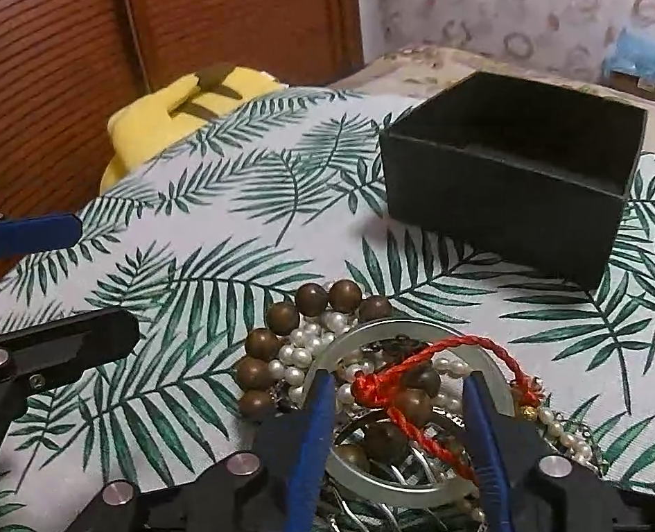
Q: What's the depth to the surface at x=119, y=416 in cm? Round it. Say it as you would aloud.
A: eighteen centimetres
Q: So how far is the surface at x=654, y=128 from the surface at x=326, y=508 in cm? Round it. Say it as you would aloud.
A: one hundred twenty-three centimetres
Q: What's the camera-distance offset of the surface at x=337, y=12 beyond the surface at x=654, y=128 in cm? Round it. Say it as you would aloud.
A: thirty-eight centimetres
